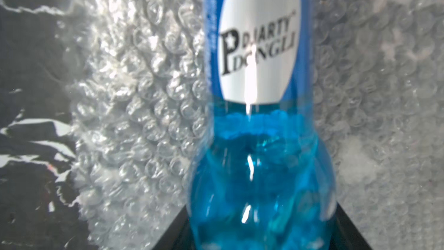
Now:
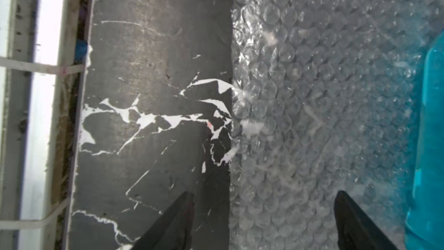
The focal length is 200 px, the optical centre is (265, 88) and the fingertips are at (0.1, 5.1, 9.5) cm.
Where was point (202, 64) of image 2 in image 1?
[27, 102]
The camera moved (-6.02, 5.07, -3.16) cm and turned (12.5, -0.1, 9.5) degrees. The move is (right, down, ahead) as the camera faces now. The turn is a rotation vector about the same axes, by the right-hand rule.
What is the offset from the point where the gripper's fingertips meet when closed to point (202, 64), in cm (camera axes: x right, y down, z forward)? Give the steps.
Match in image 1: (27, 102)
Lens distortion: small
Without the rotation = (27, 102) rotated by (-12.5, 0.1, -9.5) degrees = (22, 189)
Disparity in x = 22 - 202 = -180 px
Pixels from centre = 22 - 265 = -243 px
Depth = (focal length × move right - pixels from centre × move ahead) / disparity = (200 × (-6.02) - (-243) × (-3.16)) / (-180) = (-1204 - 767.88) / (-180) = -1971.88 / (-180) = 11.0 cm
Right of the camera = (x - centre x) × depth / focal length = (202 - 265) × 11.0 / 200 = -3.5 cm
Down from the camera = (y - centre y) × depth / focal length = (64 - 88) × 11.0 / 200 = -1.3 cm
From the fingertips = (right, down, depth) - fingertips = (-3.5, -1.3, 11.0) - (0.1, 5.1, 9.5) = (-3.6, -6.4, 1.5) cm
Is that point where the fingertips would close? no
